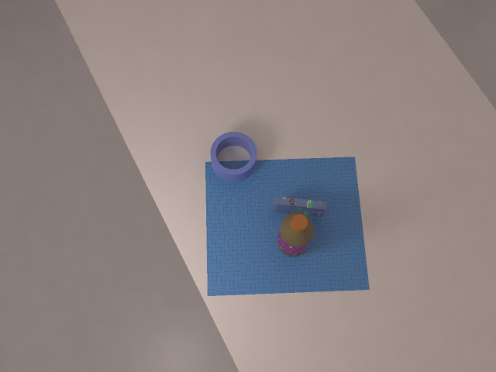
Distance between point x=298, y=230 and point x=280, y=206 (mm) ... 130 millimeters
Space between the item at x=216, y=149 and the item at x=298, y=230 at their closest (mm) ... 138 millimeters
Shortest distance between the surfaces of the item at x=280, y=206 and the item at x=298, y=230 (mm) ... 27 millimeters
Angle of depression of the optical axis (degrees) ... 71 deg
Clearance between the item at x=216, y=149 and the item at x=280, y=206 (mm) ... 82 millimeters
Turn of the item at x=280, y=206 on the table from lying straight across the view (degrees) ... 6 deg
